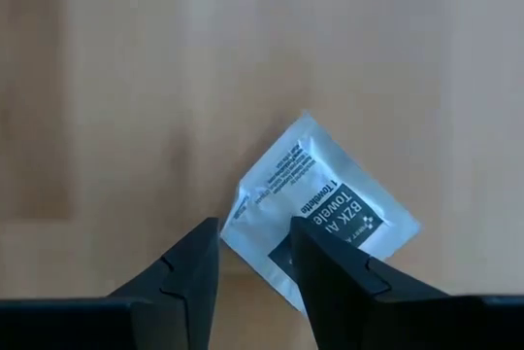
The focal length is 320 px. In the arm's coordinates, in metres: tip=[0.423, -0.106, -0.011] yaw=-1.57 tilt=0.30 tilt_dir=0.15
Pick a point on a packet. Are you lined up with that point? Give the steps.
Packet: pixel (306, 181)
Where the gripper would land: (260, 229)
Error right in the image ≈ 0.013 m
Error up in the image ≈ 0.018 m
Image right, in the arm's axes = (cos(yaw), sin(yaw)) = (cos(-1.57), sin(-1.57)) = (0.001, -1.000)
Image up, in the arm's axes = (-sin(yaw), cos(yaw)) = (1.000, 0.001)
Move = error right · image right + error up · image up = 0.013 · (0.001, -1.000) + 0.018 · (1.000, 0.001) = (0.018, -0.013) m
New position = tip + move = (0.423, -0.106) + (0.018, -0.013) = (0.441, -0.119) m
Length of the move = √(0.018² + (-0.013)²) = 0.022 m
Lined up (within 0.02 m)? 0.022 ≥ 0.02, so no
